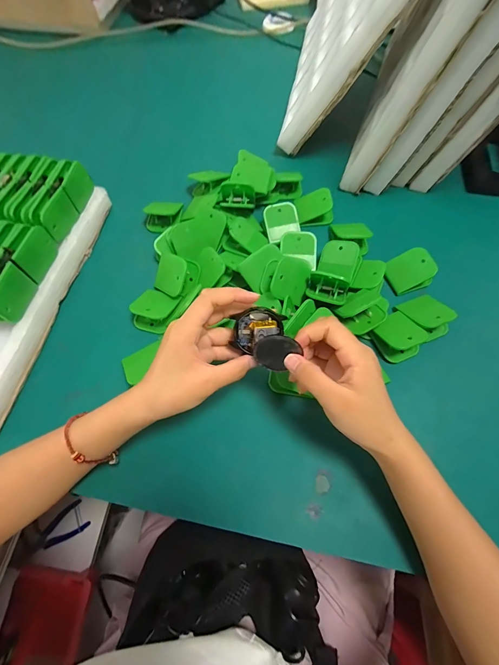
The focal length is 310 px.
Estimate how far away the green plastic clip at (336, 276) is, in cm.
37.5
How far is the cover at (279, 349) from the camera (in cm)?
26.8
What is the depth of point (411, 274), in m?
0.385
